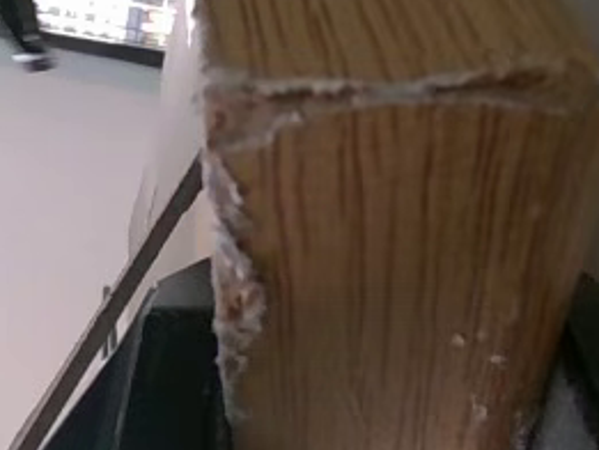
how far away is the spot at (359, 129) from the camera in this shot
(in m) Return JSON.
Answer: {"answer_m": 0.061}
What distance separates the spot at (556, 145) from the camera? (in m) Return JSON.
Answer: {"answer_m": 0.063}
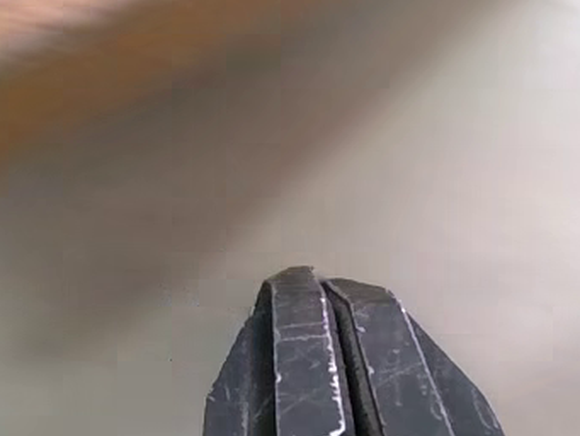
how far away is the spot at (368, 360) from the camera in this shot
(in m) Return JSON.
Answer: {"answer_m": 0.072}
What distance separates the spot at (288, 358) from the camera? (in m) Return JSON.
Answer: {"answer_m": 0.072}
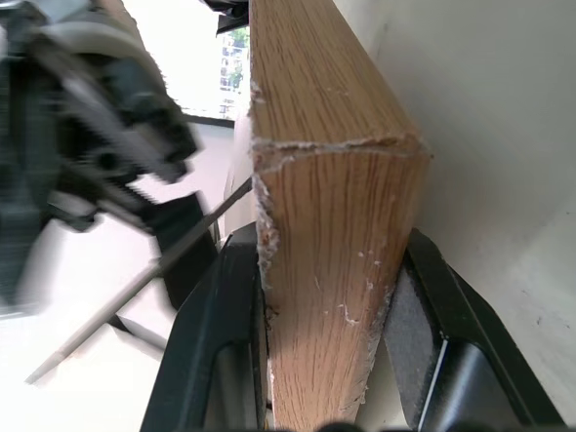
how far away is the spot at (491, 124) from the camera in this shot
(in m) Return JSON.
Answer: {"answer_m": 0.090}
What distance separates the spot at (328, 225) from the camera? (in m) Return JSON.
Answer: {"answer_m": 0.067}
